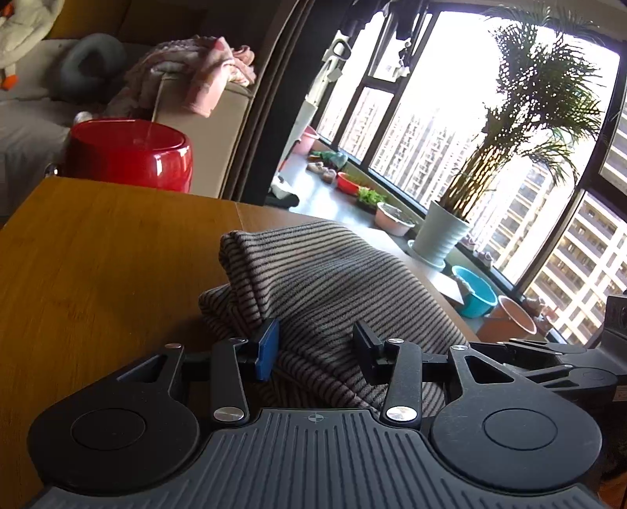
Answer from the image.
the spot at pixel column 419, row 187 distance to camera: 2.5 metres
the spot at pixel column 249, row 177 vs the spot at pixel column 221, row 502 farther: The spot at pixel column 249, row 177
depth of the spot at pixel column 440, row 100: 2.2 metres
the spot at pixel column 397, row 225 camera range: 2.2 metres
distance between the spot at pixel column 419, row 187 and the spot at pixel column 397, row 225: 0.6 metres
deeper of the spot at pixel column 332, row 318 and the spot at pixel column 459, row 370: The spot at pixel column 332, row 318
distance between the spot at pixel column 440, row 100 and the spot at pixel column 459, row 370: 2.8 metres
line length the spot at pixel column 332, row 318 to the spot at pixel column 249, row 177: 1.3 metres
